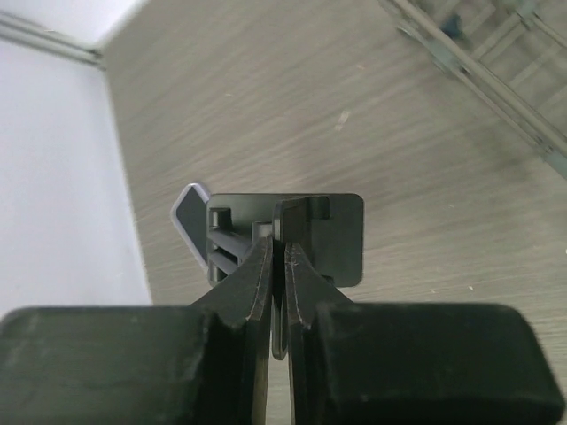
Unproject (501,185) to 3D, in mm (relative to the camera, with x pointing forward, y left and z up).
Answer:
(304, -192, 23)

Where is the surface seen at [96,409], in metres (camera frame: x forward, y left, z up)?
(0.029, 0.016, -0.016)

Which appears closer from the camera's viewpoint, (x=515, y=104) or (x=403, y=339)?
(x=403, y=339)

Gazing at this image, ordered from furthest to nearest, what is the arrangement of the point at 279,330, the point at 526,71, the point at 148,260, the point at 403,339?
the point at 148,260 > the point at 526,71 > the point at 279,330 > the point at 403,339

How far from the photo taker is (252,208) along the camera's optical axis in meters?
0.232

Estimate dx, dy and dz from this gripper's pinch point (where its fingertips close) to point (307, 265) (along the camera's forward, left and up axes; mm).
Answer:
(-35, -10, 0)

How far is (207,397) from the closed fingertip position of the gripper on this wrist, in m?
0.104

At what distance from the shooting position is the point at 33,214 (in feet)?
1.839

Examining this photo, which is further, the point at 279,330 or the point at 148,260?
the point at 148,260

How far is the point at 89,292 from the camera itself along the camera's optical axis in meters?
0.599

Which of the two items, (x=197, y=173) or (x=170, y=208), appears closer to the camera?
(x=197, y=173)

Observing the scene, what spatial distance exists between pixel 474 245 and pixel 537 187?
71mm

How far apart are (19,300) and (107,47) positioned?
1.533ft

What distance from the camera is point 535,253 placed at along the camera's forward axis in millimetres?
293

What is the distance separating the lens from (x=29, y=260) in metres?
0.540

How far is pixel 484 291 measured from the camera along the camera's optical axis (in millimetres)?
316

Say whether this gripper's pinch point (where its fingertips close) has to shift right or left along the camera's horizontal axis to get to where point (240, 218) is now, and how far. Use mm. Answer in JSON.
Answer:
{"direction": "left", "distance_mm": 27}

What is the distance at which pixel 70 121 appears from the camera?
649mm

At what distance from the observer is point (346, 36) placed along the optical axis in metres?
0.379

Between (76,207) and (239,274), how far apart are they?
62.8 cm

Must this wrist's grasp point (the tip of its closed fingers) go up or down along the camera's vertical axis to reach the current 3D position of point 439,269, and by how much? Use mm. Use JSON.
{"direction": "down", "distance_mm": 38}

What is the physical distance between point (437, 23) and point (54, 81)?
661mm

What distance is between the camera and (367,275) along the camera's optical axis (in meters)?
0.379

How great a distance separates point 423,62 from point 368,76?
5.6cm

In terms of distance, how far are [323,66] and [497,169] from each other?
0.700 ft

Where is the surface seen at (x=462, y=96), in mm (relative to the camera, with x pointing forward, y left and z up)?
(319, -164, 108)

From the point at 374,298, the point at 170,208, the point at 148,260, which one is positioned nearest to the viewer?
the point at 374,298
